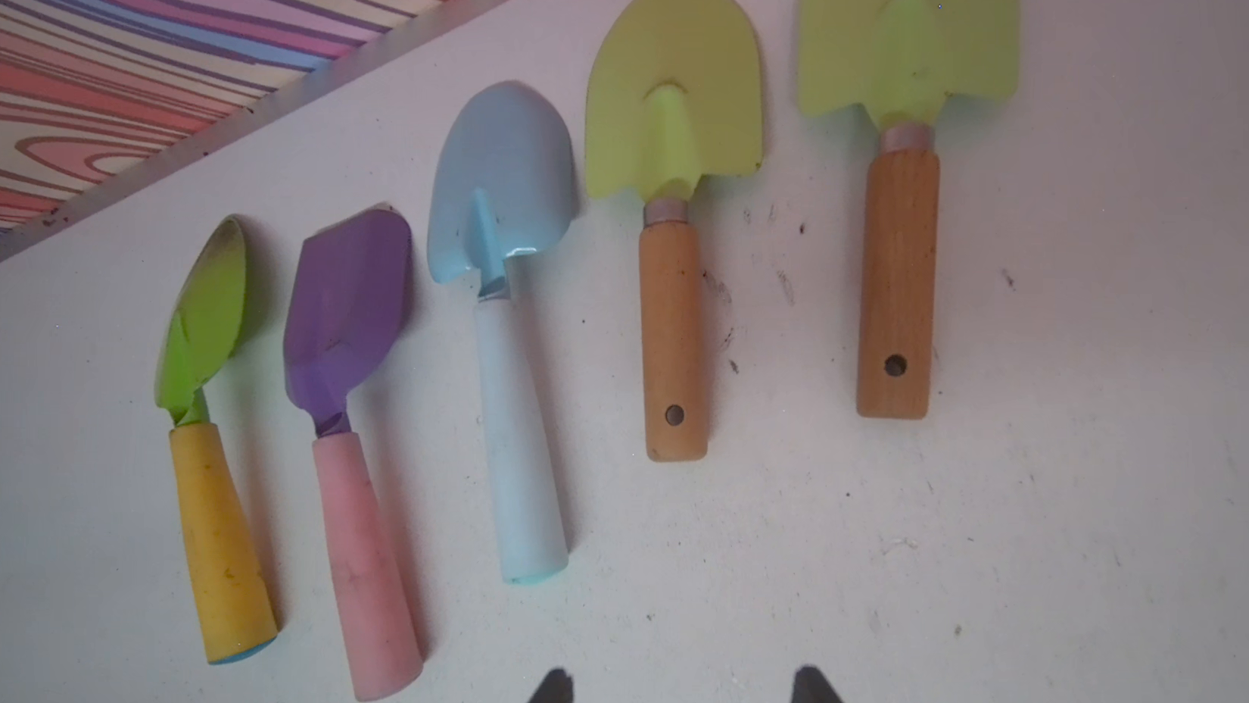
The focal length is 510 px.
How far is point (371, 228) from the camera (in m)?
0.23
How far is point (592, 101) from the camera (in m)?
0.21
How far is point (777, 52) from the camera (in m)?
0.20
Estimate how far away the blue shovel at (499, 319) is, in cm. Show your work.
Real span ~ 17.6 cm
Endpoints: (494, 514), (506, 82)
Span in pixels = sqrt((506 - 494)**2 + (514 - 82)**2) = 432 px
Distance = focal length * real span / span in pixels = 510 * 17.6 / 432 = 20.8 cm
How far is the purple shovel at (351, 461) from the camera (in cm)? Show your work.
Real span ~ 19.5 cm
Endpoints: (345, 221), (357, 699)
Span in pixels = sqrt((357 - 345)**2 + (699 - 221)**2) = 478 px
Distance = focal length * real span / span in pixels = 510 * 19.5 / 478 = 20.8 cm
